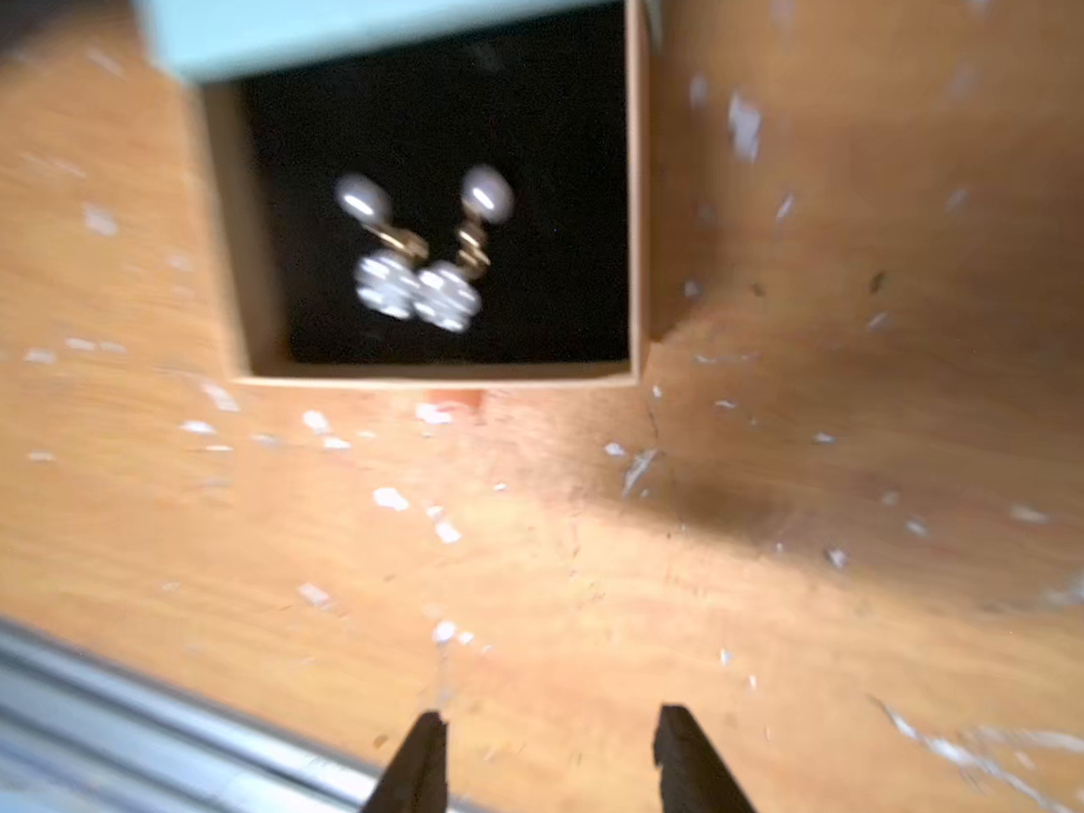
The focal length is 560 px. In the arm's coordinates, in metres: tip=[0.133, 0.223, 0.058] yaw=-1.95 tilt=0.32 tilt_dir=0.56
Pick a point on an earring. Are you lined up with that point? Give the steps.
Earring: at (447, 304)
Spot straight below the gripper: (609, 568)
Gap right in the image ≈ -0.033 m
Gap up in the image ≈ 0.064 m
Image right, in the arm's axes = (cos(yaw), sin(yaw)) = (cos(-1.95), sin(-1.95)) = (-0.370, -0.929)
Image up, in the arm's axes = (-sin(yaw), cos(yaw)) = (0.929, -0.370)
Move = gap right × image right + gap up × image up = -0.033 × (-0.370, -0.929) + 0.064 × (0.929, -0.370) = (0.072, 0.007) m
Target = tip + move = (0.133, 0.223) + (0.072, 0.007) = (0.205, 0.230) m
Distance to move = √(0.072² + 0.007²) = 0.072 m
Lined up (within 0.02 m)? 0.072 ≥ 0.02, so no
